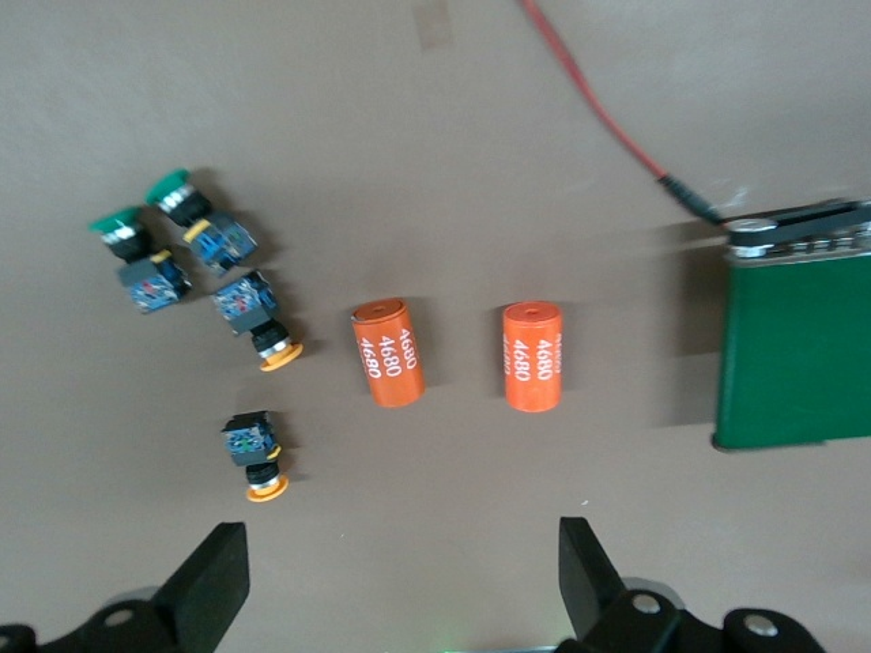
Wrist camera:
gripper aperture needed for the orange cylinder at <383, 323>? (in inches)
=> Approx. 1.7 inches
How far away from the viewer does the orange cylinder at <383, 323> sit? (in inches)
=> Approx. 16.0 inches
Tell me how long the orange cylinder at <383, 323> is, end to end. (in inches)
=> Approx. 3.5 inches
